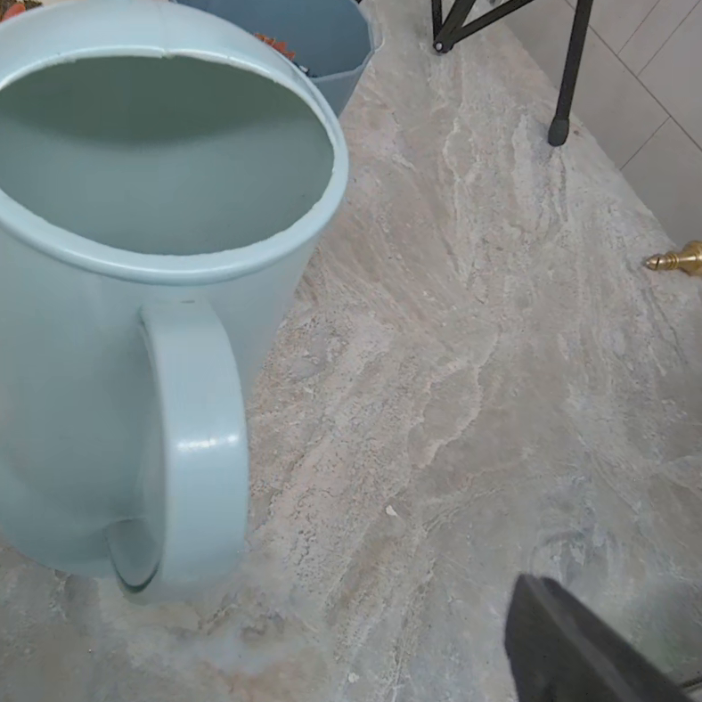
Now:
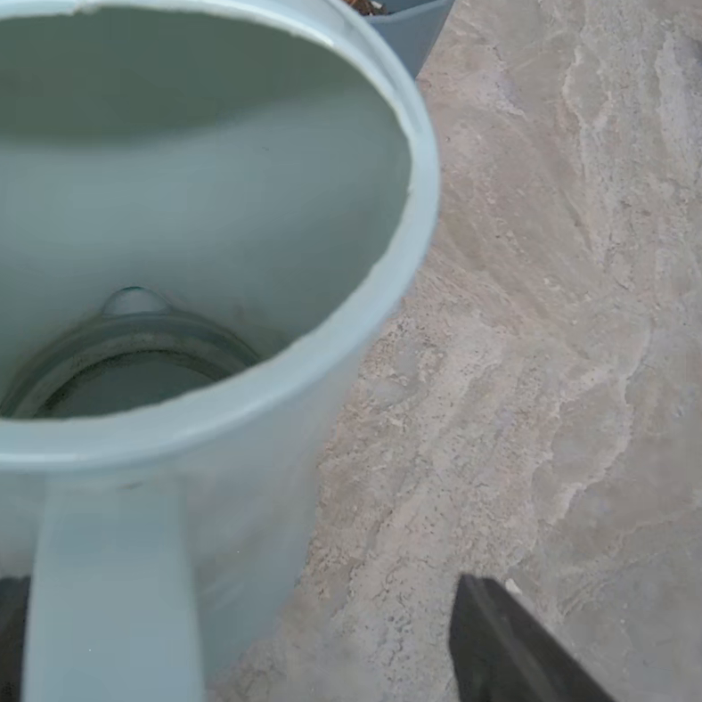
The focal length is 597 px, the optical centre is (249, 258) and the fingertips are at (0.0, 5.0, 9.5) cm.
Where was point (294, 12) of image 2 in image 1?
[277, 68]
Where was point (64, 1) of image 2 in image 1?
[158, 50]
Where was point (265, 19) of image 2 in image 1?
[262, 72]
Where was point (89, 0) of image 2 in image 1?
[170, 51]
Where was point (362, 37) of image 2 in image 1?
[309, 89]
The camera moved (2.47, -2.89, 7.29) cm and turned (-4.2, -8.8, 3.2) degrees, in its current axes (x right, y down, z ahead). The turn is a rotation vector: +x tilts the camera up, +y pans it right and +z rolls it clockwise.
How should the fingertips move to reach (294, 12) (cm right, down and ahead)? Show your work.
In image 1: (277, 68)
Lens distortion: small
With the camera's turn undone = (277, 68) rotated by (4.2, 8.8, -3.2) degrees = (360, 11)
Disparity in x = 360 - 294 = 66 px
Pixels from centre = 360 - 249 = 111 px
Depth = (focal length · move right - pixels from centre · move ahead) / disparity = (597 · 2.47 - 111 · 7.29) / 66 = (1474.59 - 809.19) / 66 = 665.4 / 66 = 10.1 cm
Right of the camera ≈ 0.8 cm
Down from the camera ≈ -3.9 cm
Offset = (right, down, depth) - fingertips = (0.8, -3.9, 10.1) - (0.0, 5.0, 9.5) = (0.8, -8.9, 0.6) cm
Would closing now pinch that exact spot? no
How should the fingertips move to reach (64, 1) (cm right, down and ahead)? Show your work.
In image 1: (158, 50)
Lens distortion: small
With the camera's turn undone = (158, 50) rotated by (4.2, 8.8, -3.2) degrees = (236, 6)
Disparity in x = 236 - 64 = 172 px
Pixels from centre = 236 - 249 = -13 px
Depth = (focal length · move right - pixels from centre · move ahead) / disparity = (597 · 2.47 - (-13) · 7.29) / 172 = (1474.59 - (-94.77)) / 172 = 1569.36 / 172 = 9.1 cm
Right of the camera ≈ -2.8 cm
Down from the camera ≈ -3.7 cm
Offset = (right, down, depth) - fingertips = (-2.8, -3.7, 9.1) - (0.0, 5.0, 9.5) = (-2.8, -8.7, -0.4) cm
Would closing now pinch that exact spot? no
